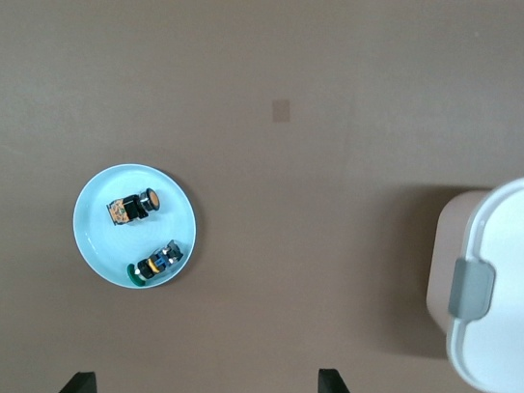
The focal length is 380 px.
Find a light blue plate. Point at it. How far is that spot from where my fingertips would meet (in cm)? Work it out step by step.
Where the fingertips would meet: at (210, 377), depth ≈ 16.4 cm
Light blue plate: at (109, 246), depth ≈ 57.6 cm
Forward = object depth − fingertip depth = 57.6 − 16.4 = 41.2 cm
Right of the fingertips ≈ -18.1 cm
Down from the fingertips ≈ -4.5 cm
Total distance = √(forward² + right² + down²) = √(41.2² + (-18.1)² + (-4.5)²) = 45.2 cm
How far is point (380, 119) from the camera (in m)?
0.507
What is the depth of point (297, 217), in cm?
54.2
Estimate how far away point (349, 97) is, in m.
0.506
